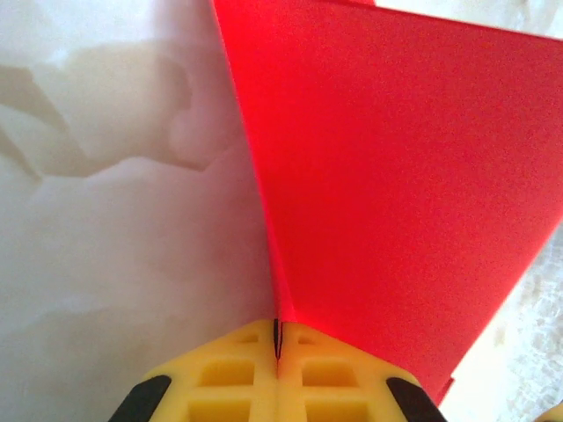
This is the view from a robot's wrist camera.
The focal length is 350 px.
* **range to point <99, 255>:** 0.08 meters.
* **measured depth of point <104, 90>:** 0.07 meters.
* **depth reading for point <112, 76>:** 0.07 meters.
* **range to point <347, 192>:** 0.09 meters.
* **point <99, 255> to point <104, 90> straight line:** 0.04 meters.
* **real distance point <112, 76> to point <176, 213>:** 0.03 meters.
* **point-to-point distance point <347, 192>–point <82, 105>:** 0.07 meters.
